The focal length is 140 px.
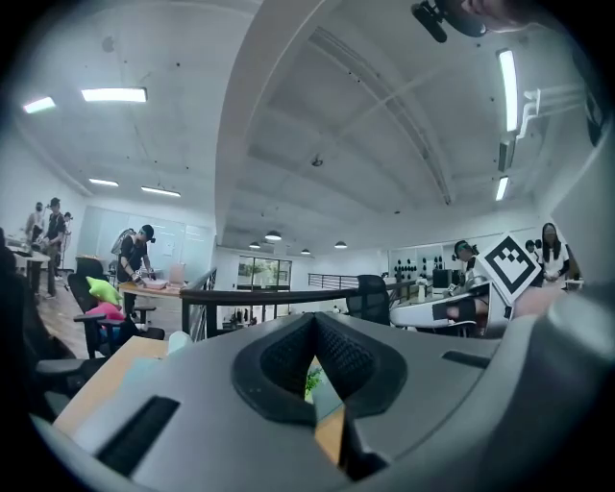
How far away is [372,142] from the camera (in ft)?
7.73

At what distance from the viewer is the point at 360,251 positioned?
6293mm

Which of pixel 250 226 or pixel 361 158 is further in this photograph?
pixel 250 226

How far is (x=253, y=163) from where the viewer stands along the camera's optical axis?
10.211 feet

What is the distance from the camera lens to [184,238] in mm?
3742

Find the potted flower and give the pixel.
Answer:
(311, 381)

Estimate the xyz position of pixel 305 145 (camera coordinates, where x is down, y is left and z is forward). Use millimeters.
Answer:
(-1981, 89, 2610)

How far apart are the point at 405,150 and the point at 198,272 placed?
20.613 ft

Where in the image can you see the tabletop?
(91, 390)

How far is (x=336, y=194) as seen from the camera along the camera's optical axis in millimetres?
4374

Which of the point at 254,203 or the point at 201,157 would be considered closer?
the point at 201,157

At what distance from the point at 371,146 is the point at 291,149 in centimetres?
163.2

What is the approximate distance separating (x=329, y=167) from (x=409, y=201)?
3.20m

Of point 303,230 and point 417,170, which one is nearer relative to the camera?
point 417,170

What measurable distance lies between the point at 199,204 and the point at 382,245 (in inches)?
275.04

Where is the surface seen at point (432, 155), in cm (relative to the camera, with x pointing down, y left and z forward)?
(-170.7, -238.1, 203.5)

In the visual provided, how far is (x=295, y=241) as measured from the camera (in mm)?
7996

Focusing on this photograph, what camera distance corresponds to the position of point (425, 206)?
4425mm

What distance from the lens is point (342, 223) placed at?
6.51 m
